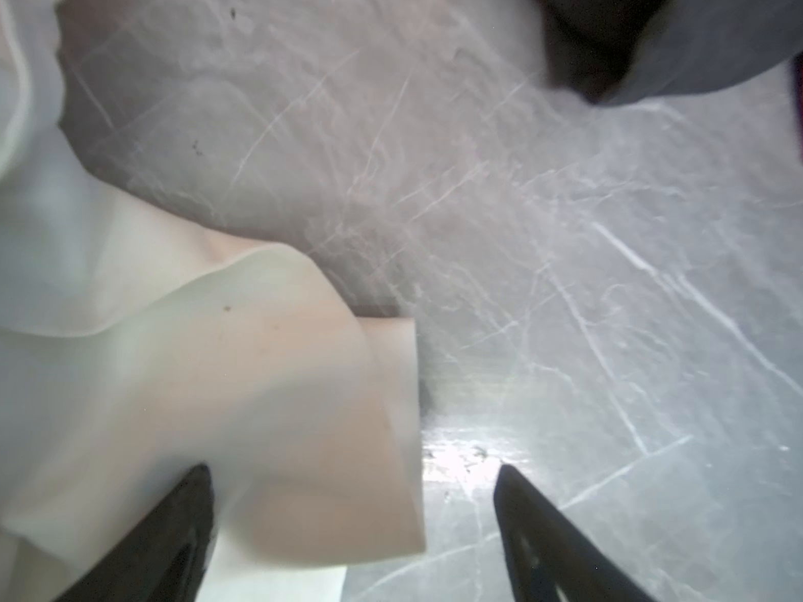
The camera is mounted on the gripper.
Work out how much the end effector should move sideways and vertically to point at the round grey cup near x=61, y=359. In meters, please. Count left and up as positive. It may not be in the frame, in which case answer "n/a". n/a
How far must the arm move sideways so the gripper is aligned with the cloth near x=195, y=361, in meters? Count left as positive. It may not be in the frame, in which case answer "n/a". +0.045
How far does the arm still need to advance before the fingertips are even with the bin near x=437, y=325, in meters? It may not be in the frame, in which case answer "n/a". n/a
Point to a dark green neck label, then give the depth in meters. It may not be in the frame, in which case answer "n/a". n/a
